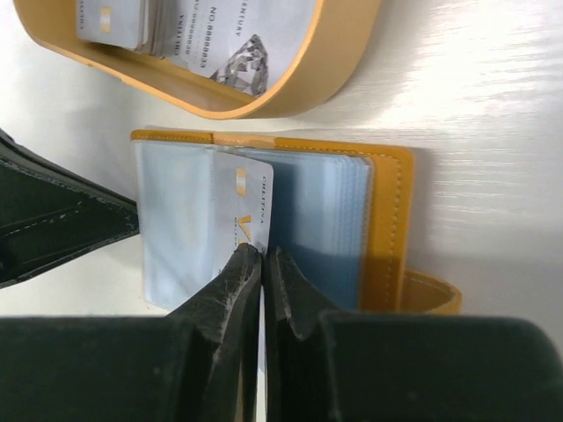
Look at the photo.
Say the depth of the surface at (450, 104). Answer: 12.3 cm
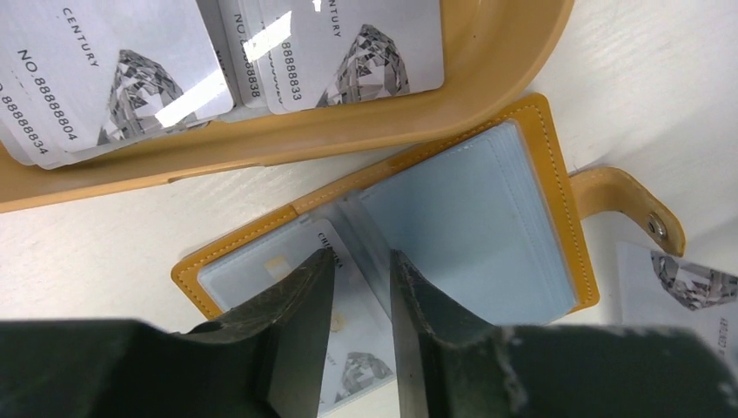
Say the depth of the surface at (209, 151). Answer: 11.1 cm
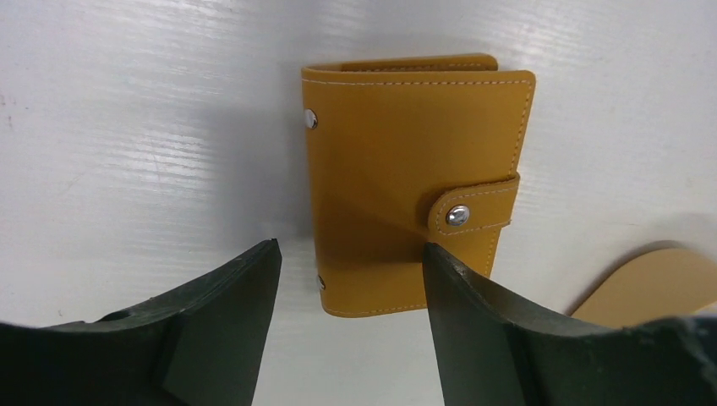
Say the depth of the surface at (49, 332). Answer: 4.3 cm
